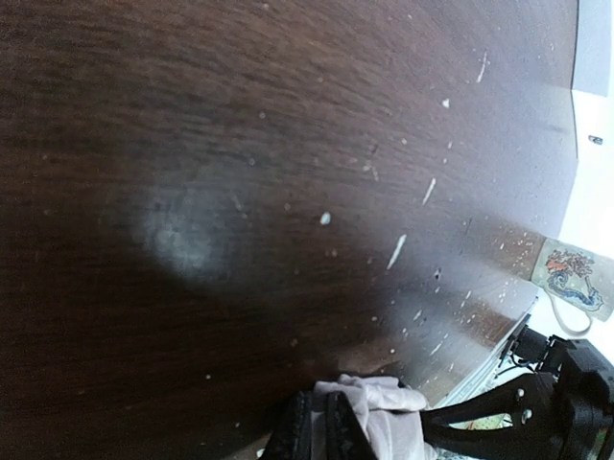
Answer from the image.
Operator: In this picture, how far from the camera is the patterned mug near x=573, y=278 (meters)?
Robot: 0.346 m
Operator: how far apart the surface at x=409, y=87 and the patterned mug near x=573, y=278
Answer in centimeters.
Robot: 43.6 cm
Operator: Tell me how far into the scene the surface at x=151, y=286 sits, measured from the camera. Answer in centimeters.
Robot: 5.0 cm
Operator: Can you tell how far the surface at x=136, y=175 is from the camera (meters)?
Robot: 0.043 m
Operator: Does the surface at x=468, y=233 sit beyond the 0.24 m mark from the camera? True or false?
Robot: False
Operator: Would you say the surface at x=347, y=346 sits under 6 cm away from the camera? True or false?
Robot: False
